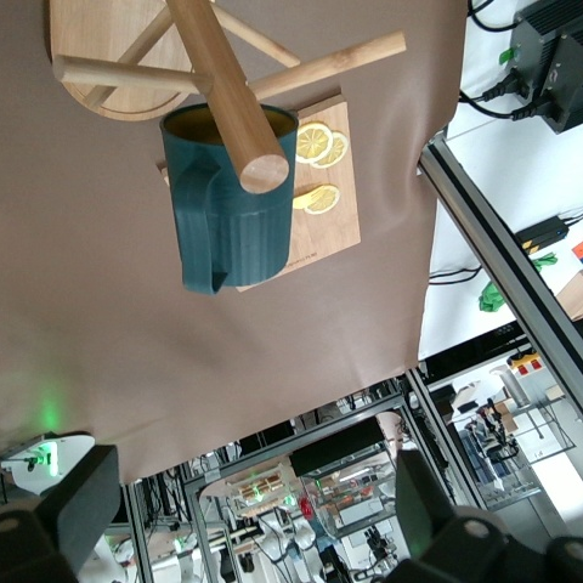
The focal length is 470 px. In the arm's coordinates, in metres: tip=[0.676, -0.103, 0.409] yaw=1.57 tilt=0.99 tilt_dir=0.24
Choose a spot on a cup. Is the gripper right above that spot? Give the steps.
Cup: at (233, 230)
Going straight down, the gripper lands at: (119, 53)
Error right in the picture ~ 0.031 m
Error up in the picture ~ -0.044 m
Picture right, in the arm's axes = (cos(yaw), sin(yaw)) = (cos(1.57), sin(1.57)) = (0.001, 1.000)
Picture up, in the arm's axes = (-sin(yaw), cos(yaw)) = (-1.000, 0.001)
Move = error right * picture right + error up * picture up = 0.031 * (0.001, 1.000) + (-0.044) * (-1.000, 0.001) = (0.044, 0.031) m
Goal = tip + move = (0.676, -0.103) + (0.044, 0.031) = (0.720, -0.072) m
Distance to move = sqrt(0.044**2 + 0.031**2) = 0.054 m
Lined up (within 0.02 m)? 0.054 >= 0.02, so no
